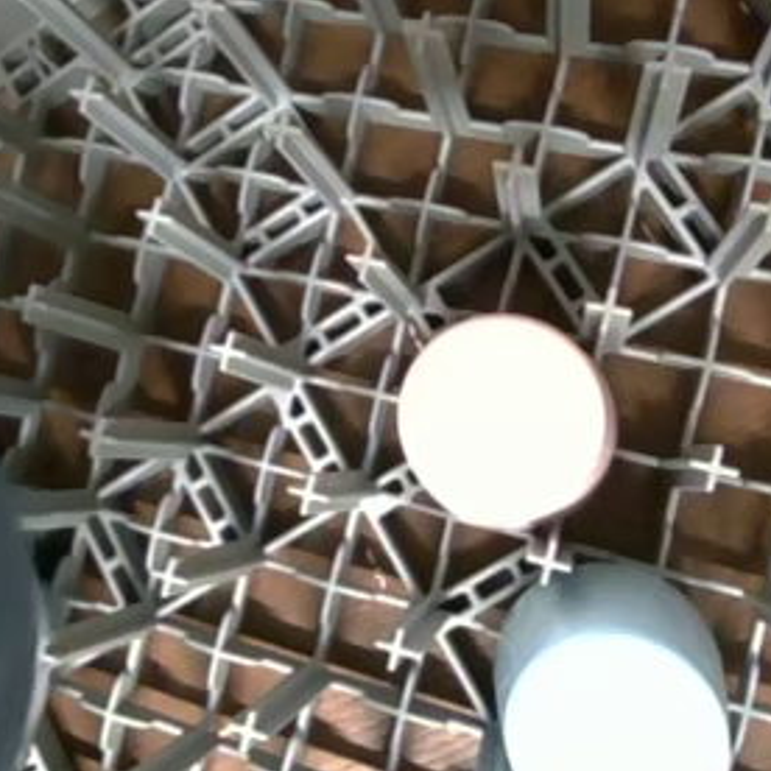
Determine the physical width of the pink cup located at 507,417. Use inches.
2.4 in
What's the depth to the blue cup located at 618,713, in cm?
23.8 cm
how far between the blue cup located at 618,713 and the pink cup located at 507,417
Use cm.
8.3 cm
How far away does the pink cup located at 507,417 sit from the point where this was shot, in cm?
25.3 cm
